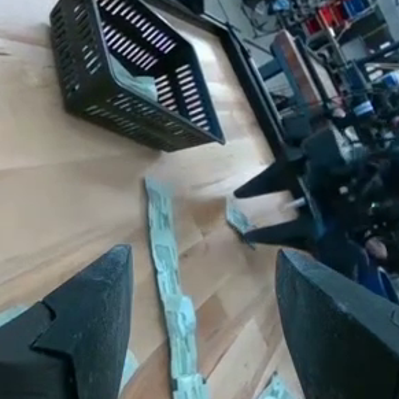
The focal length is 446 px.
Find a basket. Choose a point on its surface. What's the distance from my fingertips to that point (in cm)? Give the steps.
Where the fingertips would meet: pixel (211, 272), depth: about 11.0 cm
Basket: pixel (133, 67), depth: about 41.5 cm
Ahead = object depth - fingertip depth = 41.5 - 11.0 = 30.5 cm
Right of the fingertips: about -4.5 cm
Down from the fingertips: about -13.8 cm
Total distance = sqrt(ahead^2 + right^2 + down^2) = sqrt(30.5^2 + (-4.5)^2 + (-13.8)^2) = 33.8 cm
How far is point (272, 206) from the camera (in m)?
0.604
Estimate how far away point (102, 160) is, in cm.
31.9
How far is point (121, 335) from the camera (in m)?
0.090
